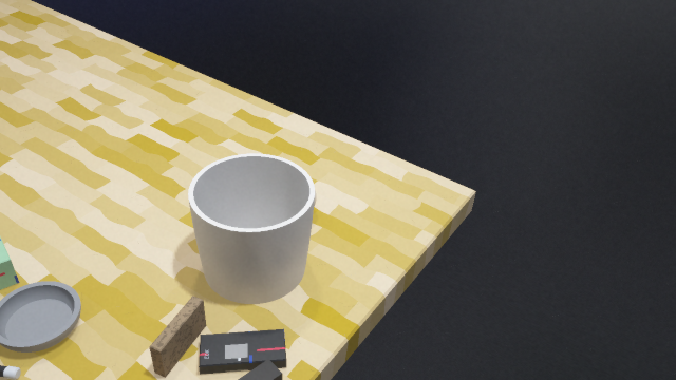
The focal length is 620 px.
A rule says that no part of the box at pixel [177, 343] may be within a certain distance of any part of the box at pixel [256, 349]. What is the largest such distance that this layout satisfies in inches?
0.2 inches
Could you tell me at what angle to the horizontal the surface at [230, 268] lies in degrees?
86 deg
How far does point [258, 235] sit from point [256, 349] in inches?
3.2 inches
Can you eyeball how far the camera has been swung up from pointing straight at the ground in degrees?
52 deg
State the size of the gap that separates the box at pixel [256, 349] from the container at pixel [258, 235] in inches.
1.3 inches
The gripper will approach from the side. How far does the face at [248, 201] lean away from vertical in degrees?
4 deg
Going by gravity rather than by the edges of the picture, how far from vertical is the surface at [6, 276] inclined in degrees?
0 deg
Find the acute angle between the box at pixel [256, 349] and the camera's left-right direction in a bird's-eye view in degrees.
8 deg
